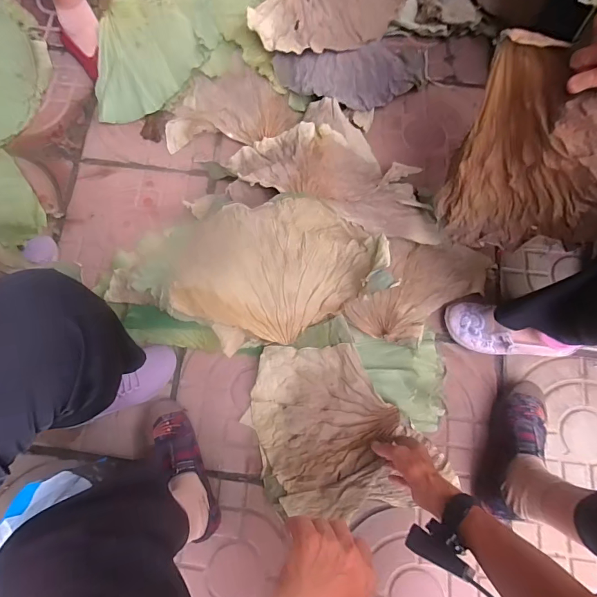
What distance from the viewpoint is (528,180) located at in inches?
22.99

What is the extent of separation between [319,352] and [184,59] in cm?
67.2

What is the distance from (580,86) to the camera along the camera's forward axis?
17.93 inches

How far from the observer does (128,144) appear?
2.824ft

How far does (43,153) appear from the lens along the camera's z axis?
822mm

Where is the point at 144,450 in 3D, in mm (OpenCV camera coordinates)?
(-286, 282, 664)

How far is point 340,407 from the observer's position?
2.272 feet

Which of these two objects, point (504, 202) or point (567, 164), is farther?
point (504, 202)

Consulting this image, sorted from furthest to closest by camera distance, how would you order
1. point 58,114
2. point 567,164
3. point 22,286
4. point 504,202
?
point 58,114 → point 504,202 → point 567,164 → point 22,286

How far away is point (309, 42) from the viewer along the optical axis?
872 mm

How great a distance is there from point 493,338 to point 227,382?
499 mm

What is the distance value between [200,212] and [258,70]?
1.203 ft

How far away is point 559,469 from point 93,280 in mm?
944

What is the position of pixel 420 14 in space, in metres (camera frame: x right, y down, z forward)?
(0.257, -0.618, 0.954)

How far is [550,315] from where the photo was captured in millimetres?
607

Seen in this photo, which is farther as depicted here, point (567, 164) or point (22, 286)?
point (567, 164)

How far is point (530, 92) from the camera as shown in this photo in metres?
0.539

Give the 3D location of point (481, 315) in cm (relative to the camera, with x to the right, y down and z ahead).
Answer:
(33.3, 3.7, 77.5)

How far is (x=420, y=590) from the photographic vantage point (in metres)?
0.638

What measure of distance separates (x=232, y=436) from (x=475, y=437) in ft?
1.479

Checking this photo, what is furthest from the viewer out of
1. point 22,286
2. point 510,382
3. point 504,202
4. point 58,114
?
point 58,114

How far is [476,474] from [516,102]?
0.586 m

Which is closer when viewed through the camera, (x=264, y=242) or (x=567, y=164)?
(x=567, y=164)
